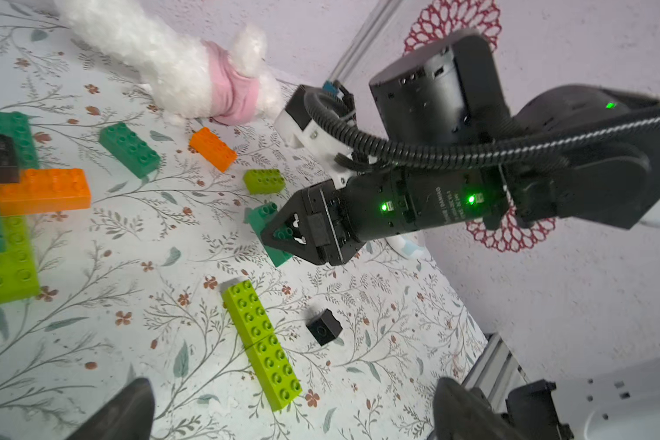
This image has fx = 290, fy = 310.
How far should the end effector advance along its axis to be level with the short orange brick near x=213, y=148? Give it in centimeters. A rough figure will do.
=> 37 cm.
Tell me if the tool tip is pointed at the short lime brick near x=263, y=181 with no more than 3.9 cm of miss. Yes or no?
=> no
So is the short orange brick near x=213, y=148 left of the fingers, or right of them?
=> Left!
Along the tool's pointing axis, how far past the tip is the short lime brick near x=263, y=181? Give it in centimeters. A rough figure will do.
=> Close to 37 cm.
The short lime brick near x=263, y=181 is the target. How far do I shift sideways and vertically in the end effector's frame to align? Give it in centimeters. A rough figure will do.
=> It's 5 cm left and 6 cm down.
